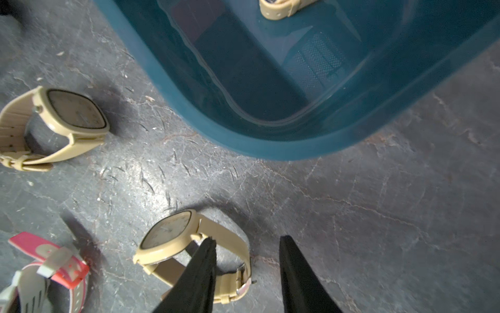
The vertical direction in the picture that takes the beige square-faced watch located at (x=72, y=115) to the pink-and-white watch located at (x=58, y=265) is down.
To line the pink-and-white watch located at (x=58, y=265) up with the gripper, the robot's other arm would have to move it in this image to the right.
Sideways direction for the beige square-faced watch located at (x=72, y=115) to reach alignment with the gripper, in image terms: right.
